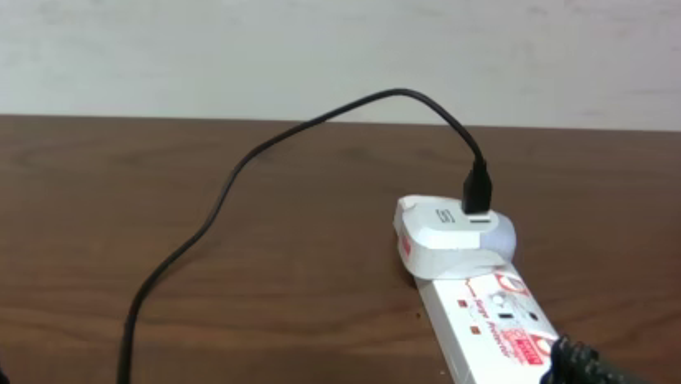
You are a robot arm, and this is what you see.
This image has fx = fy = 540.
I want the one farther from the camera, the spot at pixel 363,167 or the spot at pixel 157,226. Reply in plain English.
The spot at pixel 363,167 lies farther out.

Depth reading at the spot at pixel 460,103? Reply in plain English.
63.7cm, roughly.

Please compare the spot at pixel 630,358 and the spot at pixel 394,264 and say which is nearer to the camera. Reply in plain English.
It looks like the spot at pixel 630,358 is nearer.

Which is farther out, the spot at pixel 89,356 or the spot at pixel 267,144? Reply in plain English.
The spot at pixel 267,144 sits farther back.

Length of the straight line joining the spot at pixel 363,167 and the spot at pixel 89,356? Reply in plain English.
31.9cm or so.

